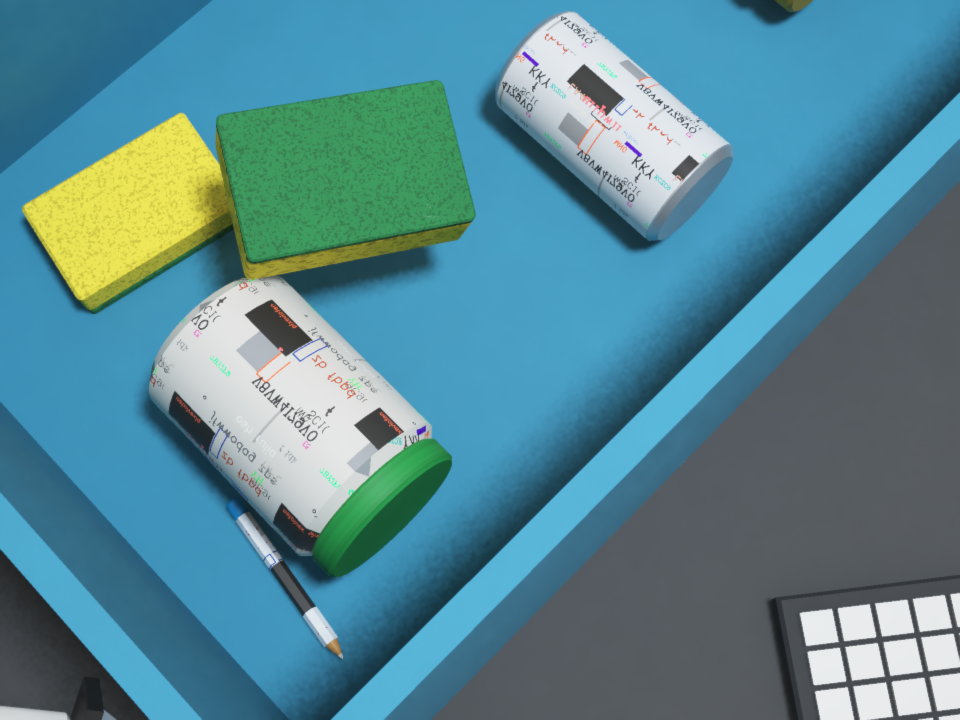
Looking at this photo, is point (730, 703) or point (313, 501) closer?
point (313, 501)

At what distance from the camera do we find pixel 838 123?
0.721m

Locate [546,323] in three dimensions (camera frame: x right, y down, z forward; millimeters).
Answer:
(36, -20, 687)

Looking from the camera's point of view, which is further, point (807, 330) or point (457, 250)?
point (457, 250)

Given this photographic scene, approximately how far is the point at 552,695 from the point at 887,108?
38.1cm

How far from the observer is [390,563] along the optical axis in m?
0.649

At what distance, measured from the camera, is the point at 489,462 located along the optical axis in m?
0.665

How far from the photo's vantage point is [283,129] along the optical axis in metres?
0.590

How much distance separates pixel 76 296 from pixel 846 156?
43.3 centimetres

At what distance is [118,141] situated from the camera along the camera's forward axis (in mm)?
723

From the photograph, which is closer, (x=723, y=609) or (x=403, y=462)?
(x=403, y=462)

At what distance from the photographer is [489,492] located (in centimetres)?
66.0

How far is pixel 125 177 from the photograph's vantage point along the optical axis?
0.688m

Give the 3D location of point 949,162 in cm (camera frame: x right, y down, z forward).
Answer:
(19.9, -8.4, 53.3)

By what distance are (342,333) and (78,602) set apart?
11.08 inches

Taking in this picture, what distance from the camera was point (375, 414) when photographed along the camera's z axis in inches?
23.16

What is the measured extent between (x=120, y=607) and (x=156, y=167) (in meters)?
0.303

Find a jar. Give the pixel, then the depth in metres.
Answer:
(298,422), 0.580 metres
